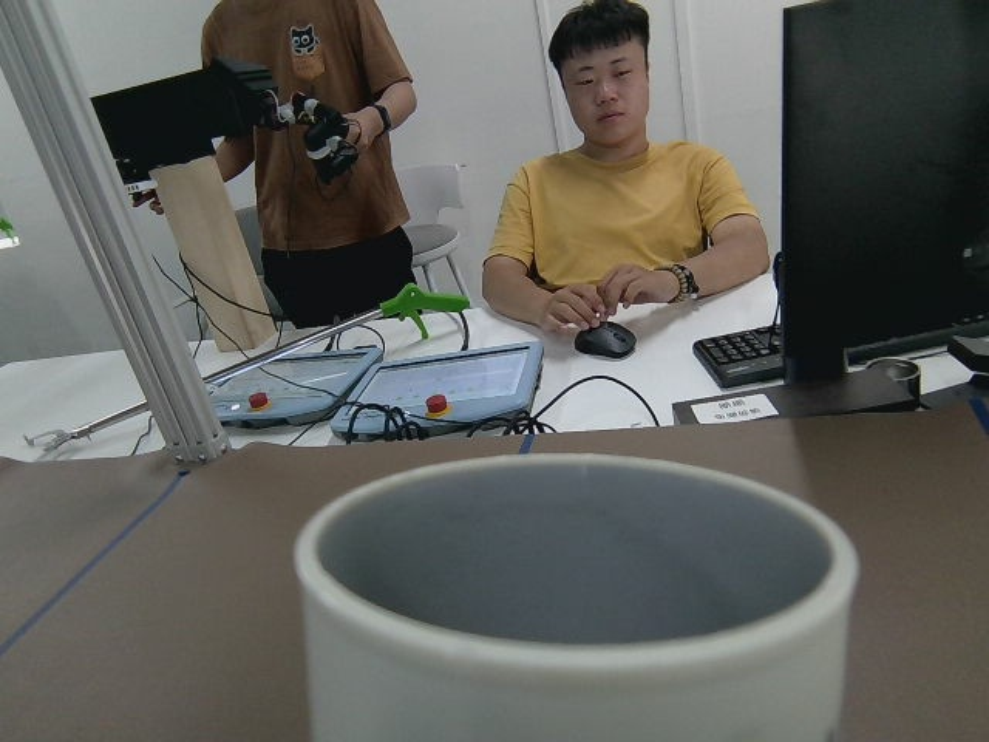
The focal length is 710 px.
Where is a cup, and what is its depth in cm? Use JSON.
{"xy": [536, 595], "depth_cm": 16.4}
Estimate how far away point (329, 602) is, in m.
0.104
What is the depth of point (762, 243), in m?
1.309
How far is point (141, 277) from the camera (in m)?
0.739
